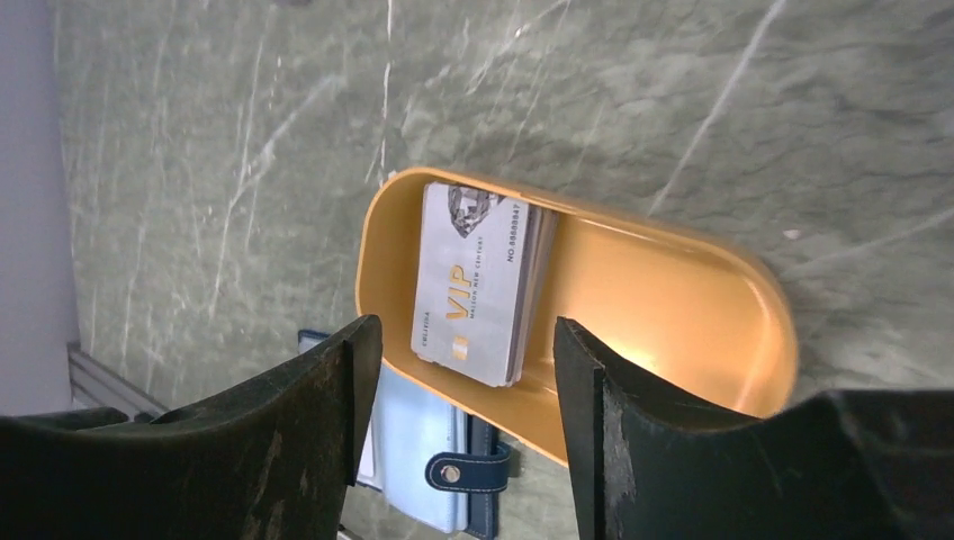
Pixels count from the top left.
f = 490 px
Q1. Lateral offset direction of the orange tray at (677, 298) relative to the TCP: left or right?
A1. Easy: right.

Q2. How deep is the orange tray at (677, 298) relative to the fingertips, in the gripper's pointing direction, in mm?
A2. 41 millimetres or so.

